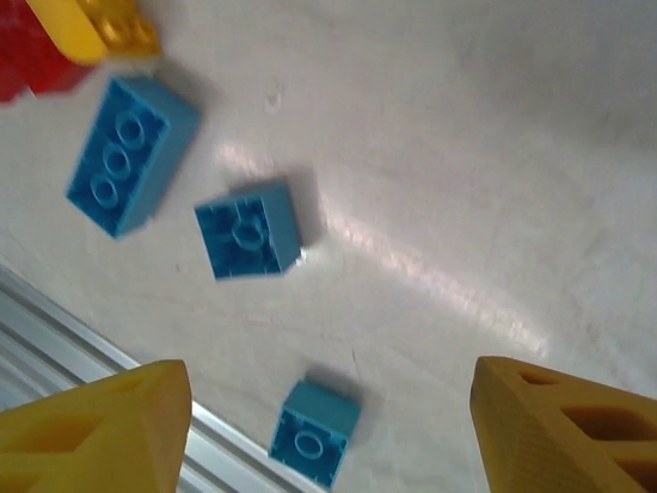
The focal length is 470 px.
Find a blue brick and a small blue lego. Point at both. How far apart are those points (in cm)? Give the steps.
Blue brick: pixel (145, 125), depth ≈ 18.3 cm
Small blue lego: pixel (249, 229), depth ≈ 19.1 cm
Gap across the image ≈ 5.7 cm
Depth gap = 19.1 − 18.3 = 0.8 cm
Distance = √(gap across the image² + depth gap²) = √(5.7² + 0.8²) = 5.8 cm
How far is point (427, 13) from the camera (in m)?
0.157
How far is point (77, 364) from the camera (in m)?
0.277
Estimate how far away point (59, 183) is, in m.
0.239
